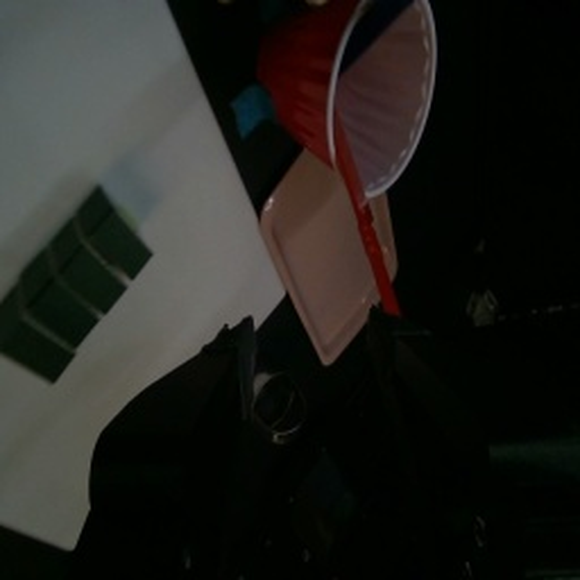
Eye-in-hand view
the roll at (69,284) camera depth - 0.211 meters
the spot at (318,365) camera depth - 0.509 meters
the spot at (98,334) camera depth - 0.278 meters
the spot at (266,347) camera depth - 0.420 meters
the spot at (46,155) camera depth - 0.214 meters
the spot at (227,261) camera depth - 0.339 meters
